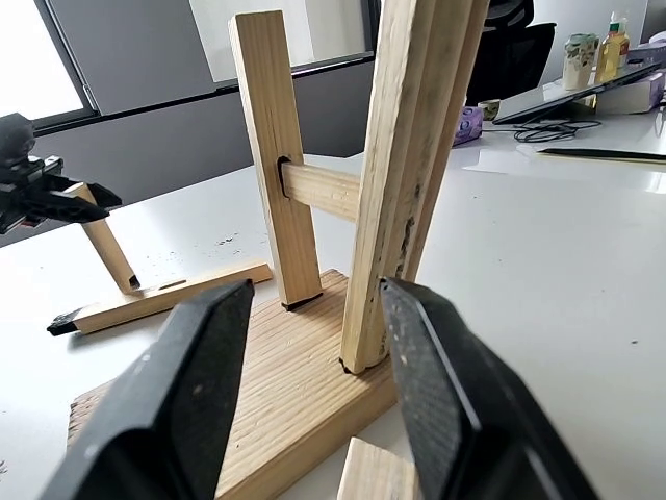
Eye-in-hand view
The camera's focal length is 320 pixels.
The z-distance from the camera to the surface at column 628, row 311 is 23 centimetres.
The camera is separated from the surface at column 580, row 163 by 48 centimetres.
The surface at column 432, row 278 lies at roughly 31 centimetres from the camera.
Between the surface at column 496, row 207 and the surface at column 183, row 290, the object deeper in the scene is the surface at column 496, row 207.
Out of the surface at column 272, row 453 and the surface at column 657, row 291, the one further from the camera is the surface at column 657, row 291.
